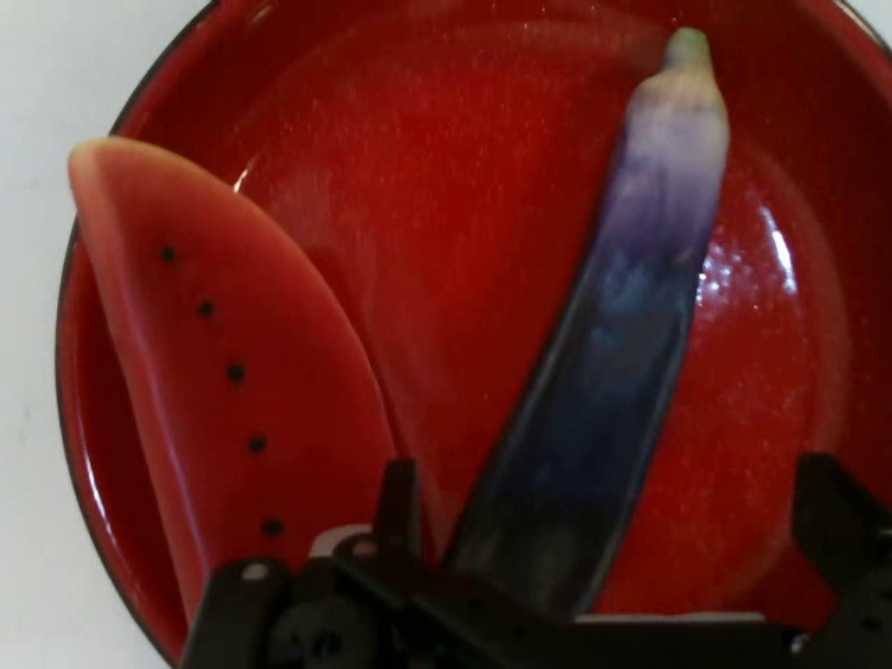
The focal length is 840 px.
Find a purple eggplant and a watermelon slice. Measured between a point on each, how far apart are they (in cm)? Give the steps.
Purple eggplant: at (613, 378), depth ≈ 20.8 cm
Watermelon slice: at (225, 378), depth ≈ 19.3 cm
Gap in the image plane ≈ 9.2 cm
Depth gap = 20.8 - 19.3 = 1.5 cm
Total distance = √(gap in the image plane² + depth gap²) = √(9.2² + 1.5²) = 9.3 cm
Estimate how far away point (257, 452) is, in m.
0.194
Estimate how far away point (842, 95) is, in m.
0.214
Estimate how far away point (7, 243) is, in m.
0.280
